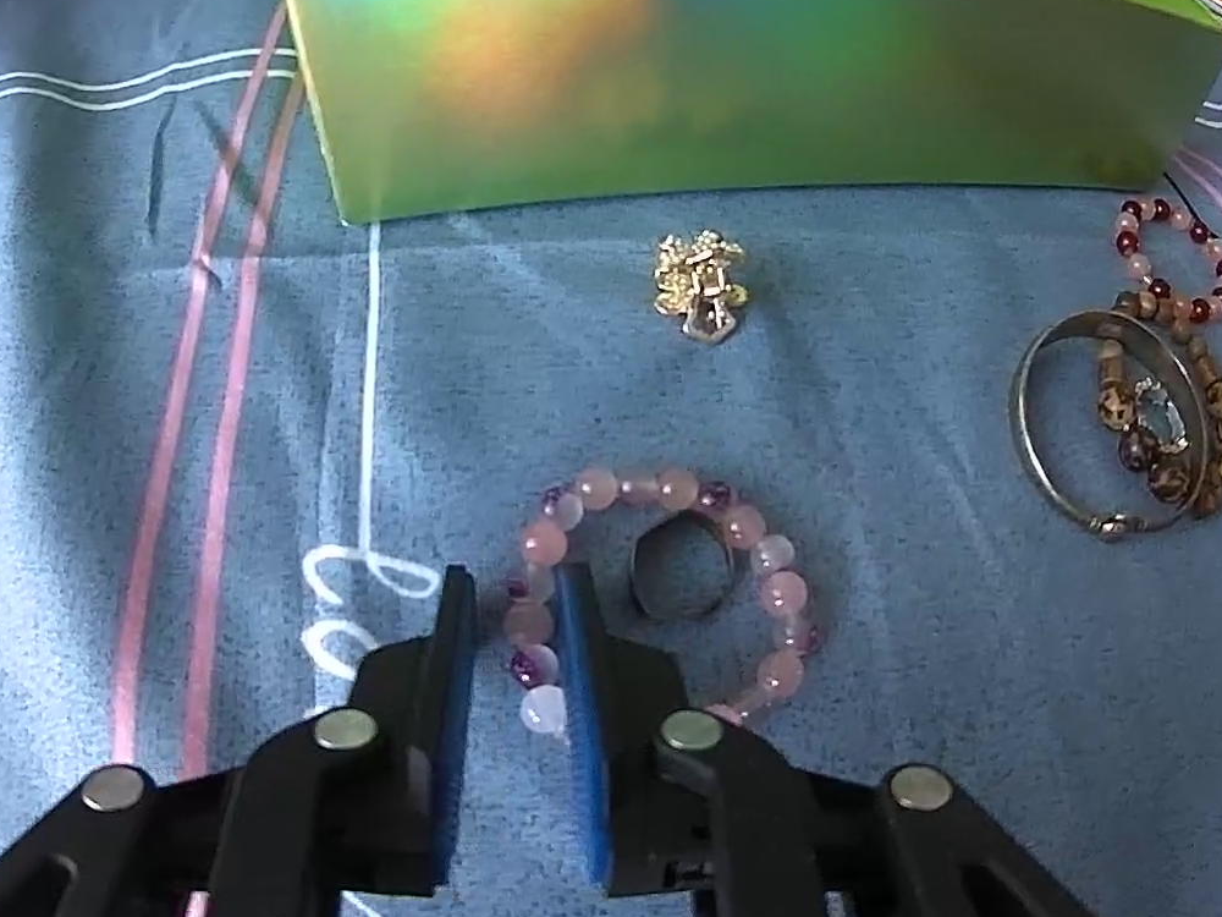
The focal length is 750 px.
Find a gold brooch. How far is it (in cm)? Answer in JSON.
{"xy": [703, 286], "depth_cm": 15.7}
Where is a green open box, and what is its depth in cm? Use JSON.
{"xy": [732, 71], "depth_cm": 15.2}
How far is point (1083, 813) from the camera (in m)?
0.097
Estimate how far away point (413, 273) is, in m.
0.174
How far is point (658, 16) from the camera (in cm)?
13.9
